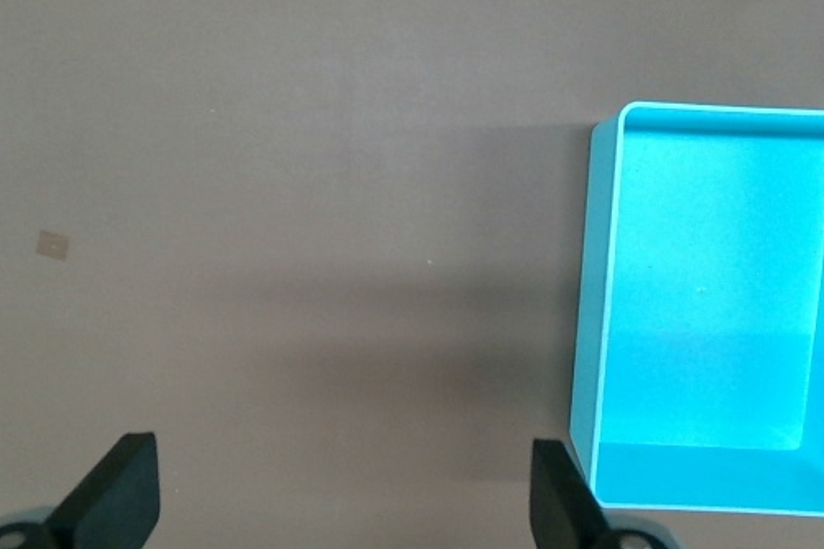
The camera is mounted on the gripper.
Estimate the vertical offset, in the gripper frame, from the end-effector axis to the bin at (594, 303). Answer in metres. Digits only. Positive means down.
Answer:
0.050
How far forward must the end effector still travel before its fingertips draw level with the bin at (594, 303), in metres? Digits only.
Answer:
0.362
